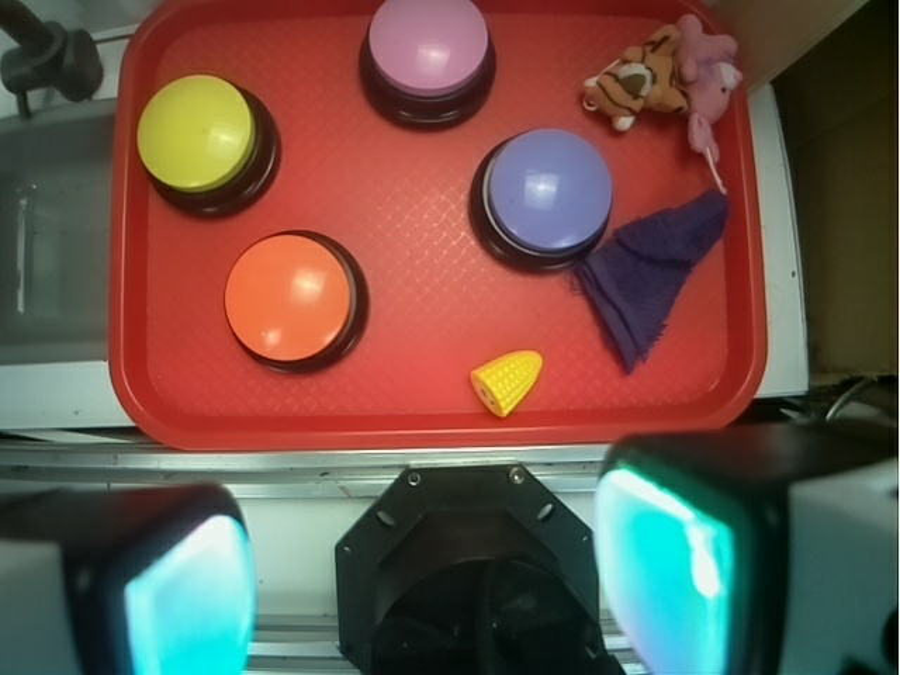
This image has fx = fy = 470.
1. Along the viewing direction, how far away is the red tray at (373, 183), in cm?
28.7 cm
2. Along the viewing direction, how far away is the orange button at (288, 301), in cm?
24.9 cm
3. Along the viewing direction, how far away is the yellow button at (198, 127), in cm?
25.3 cm
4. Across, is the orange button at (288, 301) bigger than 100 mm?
No
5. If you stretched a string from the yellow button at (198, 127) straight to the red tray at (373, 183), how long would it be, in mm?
104 mm
